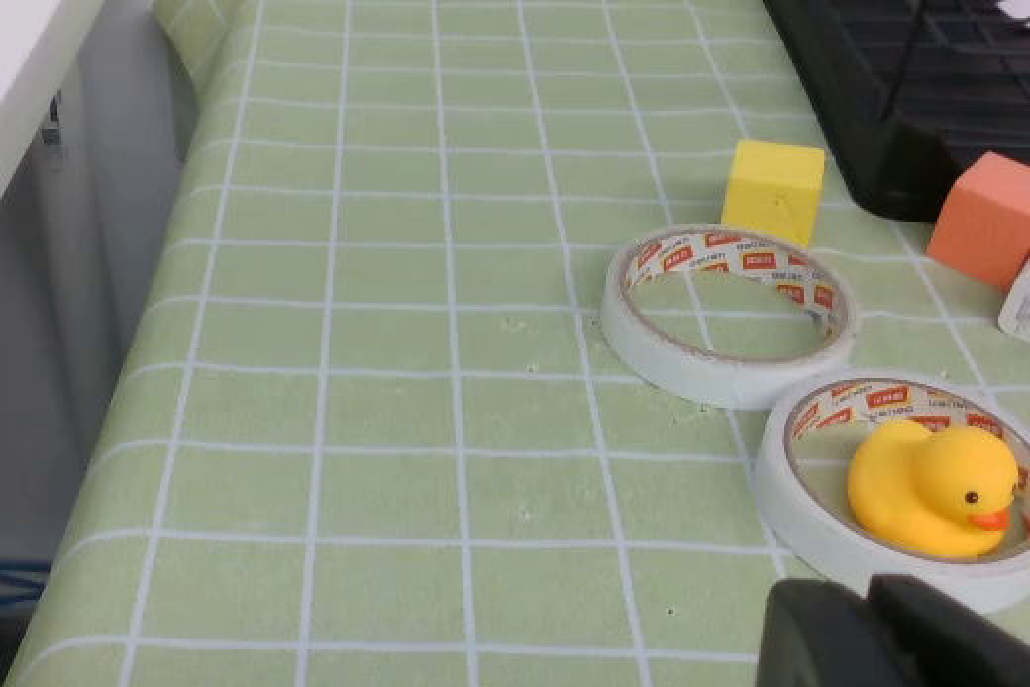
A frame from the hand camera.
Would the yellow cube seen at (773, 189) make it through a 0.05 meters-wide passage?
Yes.
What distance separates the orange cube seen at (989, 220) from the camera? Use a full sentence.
The distance from the camera to the orange cube seen at (989, 220) comes out to 0.481 meters.
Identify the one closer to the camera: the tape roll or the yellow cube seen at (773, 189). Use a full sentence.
Between the tape roll and the yellow cube seen at (773, 189), the one closer to the camera is the tape roll.
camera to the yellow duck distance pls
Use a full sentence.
The distance from the camera to the yellow duck comes out to 0.362 meters.
